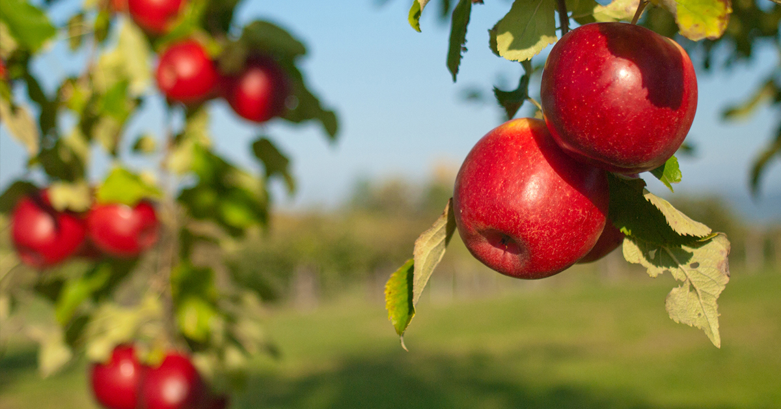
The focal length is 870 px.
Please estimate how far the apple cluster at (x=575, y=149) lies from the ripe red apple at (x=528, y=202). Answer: Approximately 4.0 centimeters
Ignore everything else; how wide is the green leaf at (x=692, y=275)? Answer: Approximately 4.2 centimeters
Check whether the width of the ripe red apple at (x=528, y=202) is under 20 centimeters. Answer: Yes
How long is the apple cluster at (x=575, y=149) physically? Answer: Approximately 14.1 centimeters
